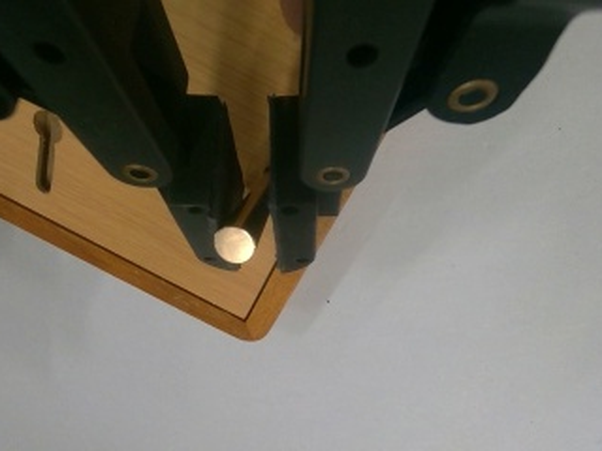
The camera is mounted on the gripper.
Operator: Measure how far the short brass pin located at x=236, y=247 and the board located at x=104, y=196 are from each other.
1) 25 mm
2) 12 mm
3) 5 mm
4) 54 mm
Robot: 4) 54 mm
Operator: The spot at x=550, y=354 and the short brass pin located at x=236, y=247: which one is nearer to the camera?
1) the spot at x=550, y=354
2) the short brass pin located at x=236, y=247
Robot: 2) the short brass pin located at x=236, y=247
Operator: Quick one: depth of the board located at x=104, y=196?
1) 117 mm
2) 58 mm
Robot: 1) 117 mm
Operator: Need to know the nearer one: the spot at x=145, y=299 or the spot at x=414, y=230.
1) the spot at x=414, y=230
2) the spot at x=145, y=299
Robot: 1) the spot at x=414, y=230
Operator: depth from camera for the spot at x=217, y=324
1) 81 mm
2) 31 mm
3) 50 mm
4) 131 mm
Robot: 4) 131 mm
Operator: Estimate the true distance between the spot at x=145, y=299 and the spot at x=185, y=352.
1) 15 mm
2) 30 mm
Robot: 2) 30 mm
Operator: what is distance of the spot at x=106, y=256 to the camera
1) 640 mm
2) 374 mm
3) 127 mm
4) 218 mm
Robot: 3) 127 mm
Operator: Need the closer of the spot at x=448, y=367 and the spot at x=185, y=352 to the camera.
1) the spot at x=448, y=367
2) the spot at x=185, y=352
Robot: 1) the spot at x=448, y=367
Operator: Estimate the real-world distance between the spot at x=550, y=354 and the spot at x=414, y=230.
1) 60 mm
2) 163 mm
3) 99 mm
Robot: 1) 60 mm
